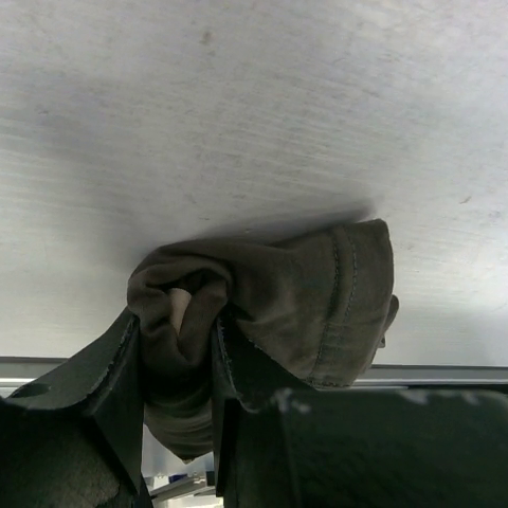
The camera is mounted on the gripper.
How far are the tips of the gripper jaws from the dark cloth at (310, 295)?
0.04 meters
